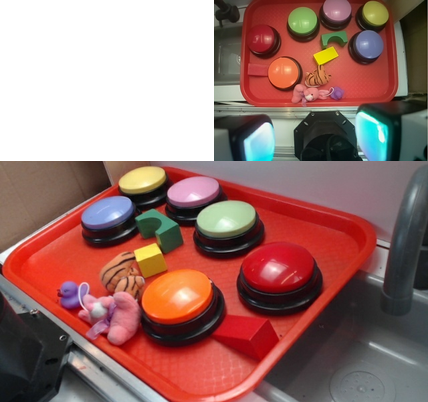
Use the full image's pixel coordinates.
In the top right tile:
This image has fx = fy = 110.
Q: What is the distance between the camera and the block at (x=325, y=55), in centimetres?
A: The depth is 27.4 cm.
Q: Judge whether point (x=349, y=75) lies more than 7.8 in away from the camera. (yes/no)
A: yes
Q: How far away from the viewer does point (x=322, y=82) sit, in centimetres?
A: 25.3 cm from the camera.
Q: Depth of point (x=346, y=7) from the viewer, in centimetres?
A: About 26.7 cm from the camera.
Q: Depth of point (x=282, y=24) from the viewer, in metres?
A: Roughly 0.292 m.
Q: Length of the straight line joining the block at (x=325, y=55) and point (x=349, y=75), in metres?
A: The distance is about 0.081 m.
